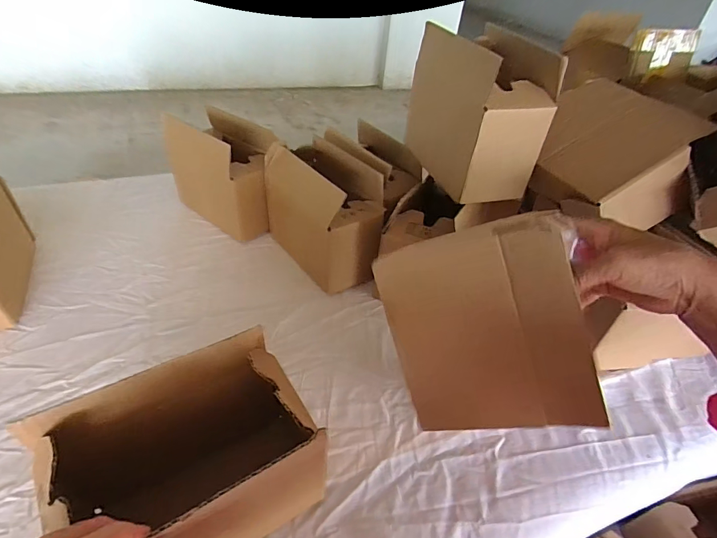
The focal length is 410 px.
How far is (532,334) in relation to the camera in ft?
1.085

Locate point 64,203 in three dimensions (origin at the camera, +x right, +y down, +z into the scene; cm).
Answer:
(-52.2, -11.6, 72.2)

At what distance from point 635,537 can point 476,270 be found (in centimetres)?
106.7

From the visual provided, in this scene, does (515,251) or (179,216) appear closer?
(515,251)

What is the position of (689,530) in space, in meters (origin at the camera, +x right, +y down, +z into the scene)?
(0.677, 0.534, 0.832)

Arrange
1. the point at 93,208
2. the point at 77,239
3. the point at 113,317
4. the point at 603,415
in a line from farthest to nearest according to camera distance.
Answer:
the point at 93,208
the point at 77,239
the point at 113,317
the point at 603,415

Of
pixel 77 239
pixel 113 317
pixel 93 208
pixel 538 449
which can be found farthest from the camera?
pixel 93 208

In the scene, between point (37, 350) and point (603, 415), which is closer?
point (603, 415)

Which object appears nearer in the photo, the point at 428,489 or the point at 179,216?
the point at 428,489

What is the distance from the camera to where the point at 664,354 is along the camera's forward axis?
569 mm

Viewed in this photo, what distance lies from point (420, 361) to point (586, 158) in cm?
34.9

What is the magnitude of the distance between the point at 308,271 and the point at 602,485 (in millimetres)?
440

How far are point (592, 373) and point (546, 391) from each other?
38 millimetres

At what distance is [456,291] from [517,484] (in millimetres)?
218

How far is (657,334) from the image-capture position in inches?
22.45

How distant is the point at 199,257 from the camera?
632 millimetres

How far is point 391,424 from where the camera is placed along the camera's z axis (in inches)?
17.54

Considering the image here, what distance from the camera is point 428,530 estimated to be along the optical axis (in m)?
0.376

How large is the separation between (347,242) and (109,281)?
351 millimetres

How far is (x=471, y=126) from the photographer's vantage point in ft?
1.432

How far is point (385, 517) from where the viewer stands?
0.379m

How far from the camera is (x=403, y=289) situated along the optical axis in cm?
38.6

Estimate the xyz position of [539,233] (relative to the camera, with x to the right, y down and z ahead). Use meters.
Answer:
(0.135, -0.026, 0.305)
